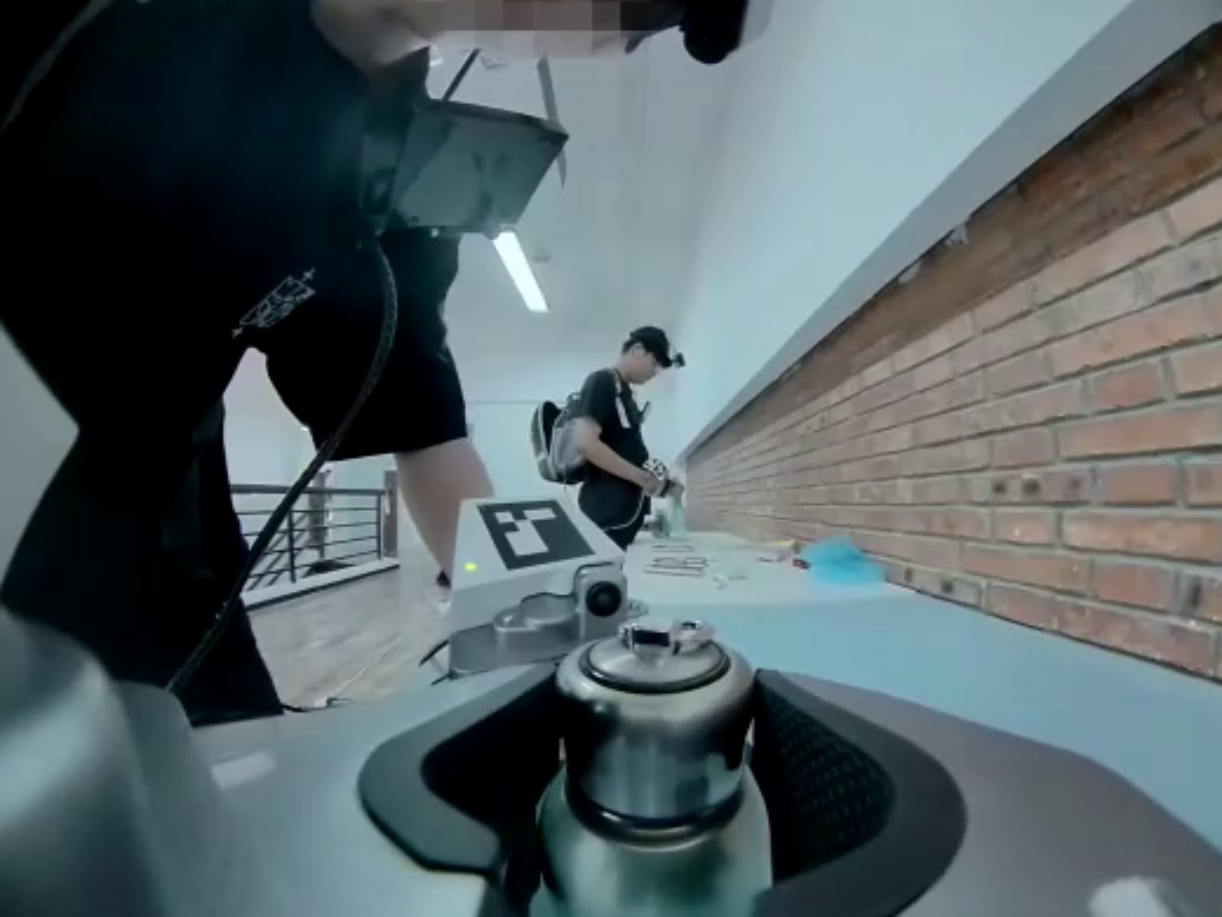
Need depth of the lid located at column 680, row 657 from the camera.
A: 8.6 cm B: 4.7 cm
A
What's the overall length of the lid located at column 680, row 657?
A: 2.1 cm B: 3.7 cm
B
